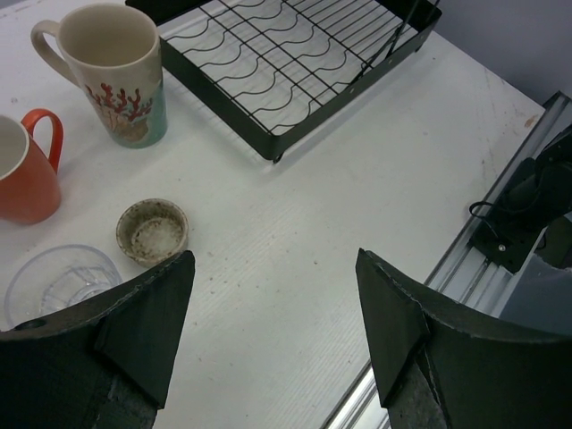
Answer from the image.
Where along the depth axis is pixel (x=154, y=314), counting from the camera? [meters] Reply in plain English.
The distance from the camera to pixel (x=154, y=314) is 0.108 m.
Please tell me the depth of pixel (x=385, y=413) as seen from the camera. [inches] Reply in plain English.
In camera coordinates, pixel (x=385, y=413) has a depth of 14.0 in.
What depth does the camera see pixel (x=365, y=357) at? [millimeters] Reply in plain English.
Looking through the camera, pixel (x=365, y=357) is about 380 mm away.
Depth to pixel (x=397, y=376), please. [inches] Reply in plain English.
The camera is separated from pixel (x=397, y=376) by 3.8 in.
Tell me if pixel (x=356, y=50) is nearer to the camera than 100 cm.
Yep.
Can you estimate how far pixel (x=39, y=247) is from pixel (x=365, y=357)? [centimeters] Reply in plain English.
The distance separating pixel (x=365, y=357) and pixel (x=39, y=247) is roughly 37.3 cm.
